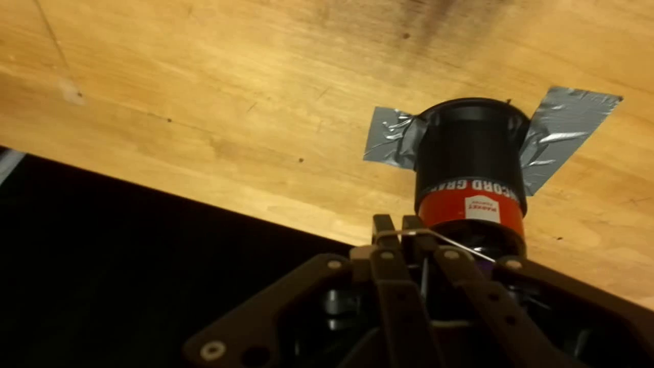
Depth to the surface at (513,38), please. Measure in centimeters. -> 23.9 centimeters
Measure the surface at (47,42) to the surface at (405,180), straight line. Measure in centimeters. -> 33.9 centimeters
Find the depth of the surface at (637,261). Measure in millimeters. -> 422 millimeters
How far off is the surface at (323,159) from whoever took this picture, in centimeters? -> 37.4 centimeters
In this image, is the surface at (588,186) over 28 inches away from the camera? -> no
